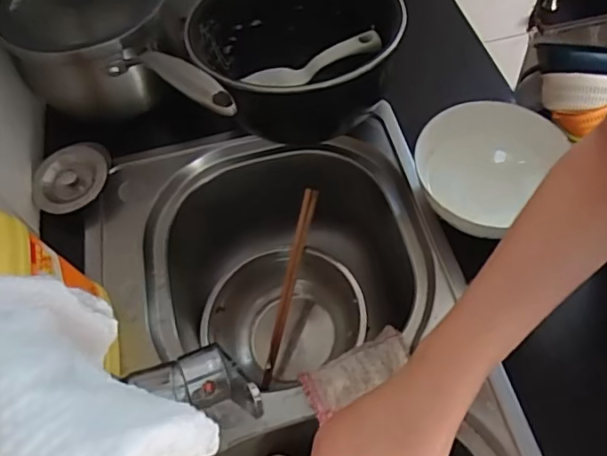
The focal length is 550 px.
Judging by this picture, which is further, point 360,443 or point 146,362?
point 146,362

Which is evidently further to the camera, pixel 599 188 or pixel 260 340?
pixel 260 340

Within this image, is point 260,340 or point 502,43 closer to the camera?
point 260,340

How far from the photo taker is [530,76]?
141.7 cm

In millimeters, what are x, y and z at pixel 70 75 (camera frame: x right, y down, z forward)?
(-246, -163, 587)

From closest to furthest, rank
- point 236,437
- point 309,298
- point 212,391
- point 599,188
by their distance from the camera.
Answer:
1. point 599,188
2. point 212,391
3. point 236,437
4. point 309,298

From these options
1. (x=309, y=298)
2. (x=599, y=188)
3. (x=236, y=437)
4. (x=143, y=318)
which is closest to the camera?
(x=599, y=188)

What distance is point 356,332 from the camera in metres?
0.660

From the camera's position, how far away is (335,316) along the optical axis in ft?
2.263

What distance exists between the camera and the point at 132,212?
0.604 m

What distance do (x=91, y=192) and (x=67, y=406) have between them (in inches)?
18.89

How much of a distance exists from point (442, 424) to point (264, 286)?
42.4 cm

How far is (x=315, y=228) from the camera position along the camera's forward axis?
29.68 inches

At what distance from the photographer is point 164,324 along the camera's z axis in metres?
0.567

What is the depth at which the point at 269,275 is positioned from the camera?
0.707 metres

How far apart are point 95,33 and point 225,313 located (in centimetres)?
36.2

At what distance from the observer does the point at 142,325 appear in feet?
1.818

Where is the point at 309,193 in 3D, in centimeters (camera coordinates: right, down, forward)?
(0.8, -4.5, 68.4)

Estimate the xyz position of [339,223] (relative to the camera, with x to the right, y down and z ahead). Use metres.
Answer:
(0.050, -0.008, 0.760)

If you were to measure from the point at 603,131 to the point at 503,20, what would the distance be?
0.684 meters

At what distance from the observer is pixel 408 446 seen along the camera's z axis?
303 millimetres

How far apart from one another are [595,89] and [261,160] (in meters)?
0.906

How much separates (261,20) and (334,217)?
27.5 centimetres
